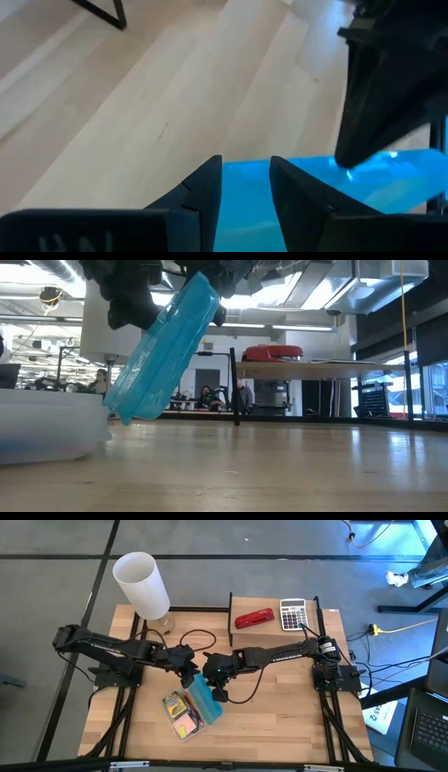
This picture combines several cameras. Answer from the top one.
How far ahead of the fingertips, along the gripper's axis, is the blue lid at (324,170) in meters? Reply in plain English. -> Looks like 0.022 m.
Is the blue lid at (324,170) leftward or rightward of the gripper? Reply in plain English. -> From what I can see, right.
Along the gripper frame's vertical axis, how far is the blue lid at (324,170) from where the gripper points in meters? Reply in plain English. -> Just 0.014 m down.
